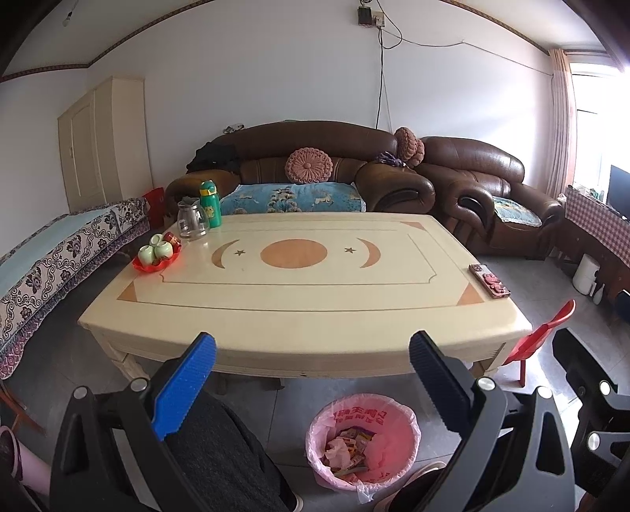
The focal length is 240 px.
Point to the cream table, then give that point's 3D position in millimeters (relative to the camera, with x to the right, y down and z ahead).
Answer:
(307, 310), at (-9, 102, 534)

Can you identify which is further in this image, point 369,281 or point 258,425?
point 258,425

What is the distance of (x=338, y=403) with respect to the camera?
1.685 feet

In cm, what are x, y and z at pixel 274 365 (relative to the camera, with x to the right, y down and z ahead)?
(-7.3, 19.9, 44.7)

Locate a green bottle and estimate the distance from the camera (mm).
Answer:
(209, 204), 922 mm

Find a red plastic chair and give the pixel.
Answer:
(537,342)

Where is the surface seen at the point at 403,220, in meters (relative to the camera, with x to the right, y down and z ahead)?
(0.401, -0.195, 0.998)

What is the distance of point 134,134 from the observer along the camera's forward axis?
1.813 meters

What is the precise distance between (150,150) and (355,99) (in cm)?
228.4

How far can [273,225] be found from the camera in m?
0.973

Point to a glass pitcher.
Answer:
[192, 221]

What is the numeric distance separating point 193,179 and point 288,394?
1471 mm

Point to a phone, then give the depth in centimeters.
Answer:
[489,281], 57.0 centimeters

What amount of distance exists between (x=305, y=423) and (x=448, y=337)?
55.7 centimetres

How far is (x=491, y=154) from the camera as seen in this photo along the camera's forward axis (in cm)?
168.9

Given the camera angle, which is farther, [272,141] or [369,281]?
[272,141]

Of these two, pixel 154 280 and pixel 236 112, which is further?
pixel 236 112

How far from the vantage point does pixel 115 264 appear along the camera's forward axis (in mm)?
1420

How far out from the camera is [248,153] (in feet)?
6.112

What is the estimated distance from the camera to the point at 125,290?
59.3cm

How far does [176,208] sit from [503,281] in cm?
243.7

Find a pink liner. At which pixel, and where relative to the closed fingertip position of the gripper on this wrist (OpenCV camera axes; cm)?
(362, 440), offset (15.0, 47.7, 43.2)

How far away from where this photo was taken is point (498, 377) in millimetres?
727
